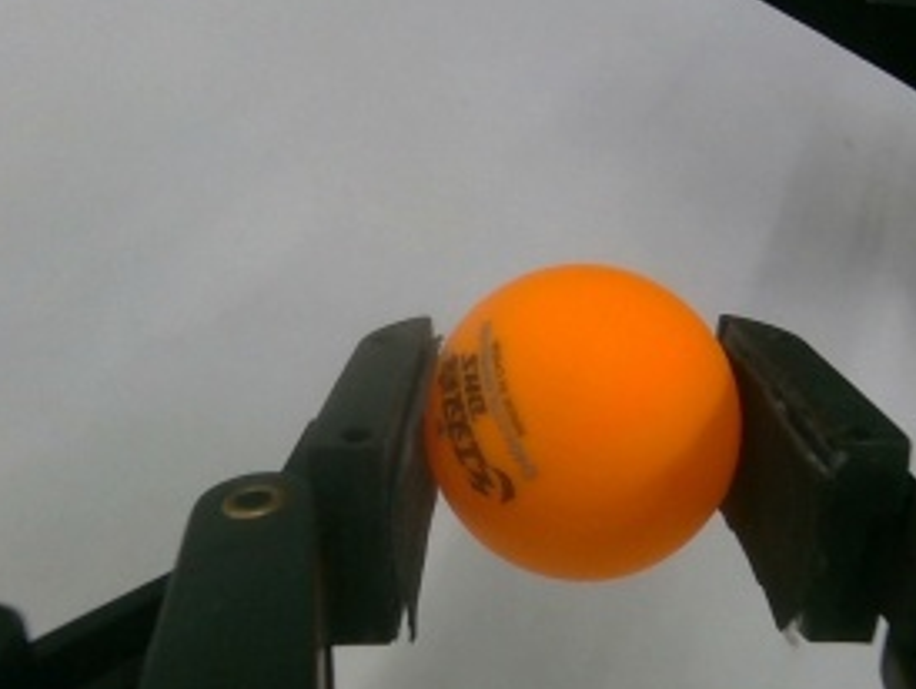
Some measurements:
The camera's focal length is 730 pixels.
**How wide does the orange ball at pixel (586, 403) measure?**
0.034m.

